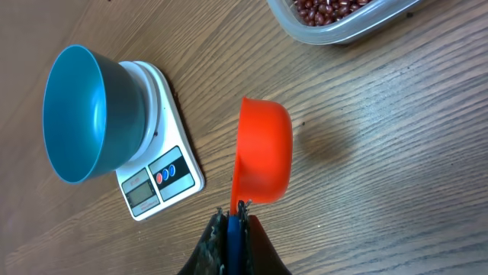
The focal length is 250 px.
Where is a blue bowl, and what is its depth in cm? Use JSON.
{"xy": [94, 114], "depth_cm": 37.2}
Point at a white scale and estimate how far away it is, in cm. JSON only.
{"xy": [160, 178], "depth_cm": 33.3}
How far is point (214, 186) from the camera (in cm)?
30.6
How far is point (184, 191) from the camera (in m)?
0.313
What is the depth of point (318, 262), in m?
0.237
